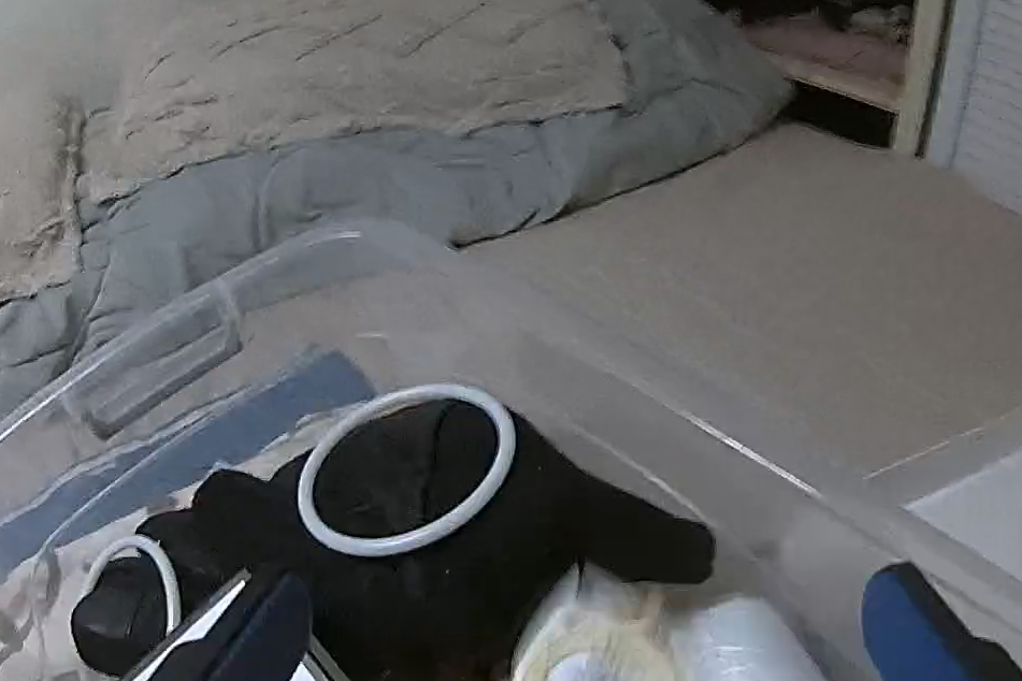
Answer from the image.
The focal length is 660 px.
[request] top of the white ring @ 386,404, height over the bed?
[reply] 20.2 centimeters.
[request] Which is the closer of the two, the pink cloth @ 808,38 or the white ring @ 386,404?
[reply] The white ring.
